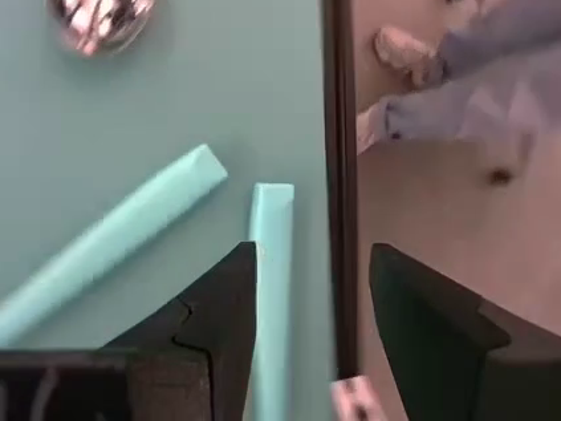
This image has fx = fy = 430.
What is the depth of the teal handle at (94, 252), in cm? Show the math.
Actual span ≈ 1.8 cm
Edge pixels: (81, 234), (108, 270)
Span in the image = √((108 − 81)² + (270 − 234)²) = 45 px
Depth = focal length × actual span / span in the image = 430 × 1.8 / 45 = 17.2 cm
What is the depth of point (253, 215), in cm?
19.9
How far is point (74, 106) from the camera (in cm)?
17.2
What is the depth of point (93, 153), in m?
0.174
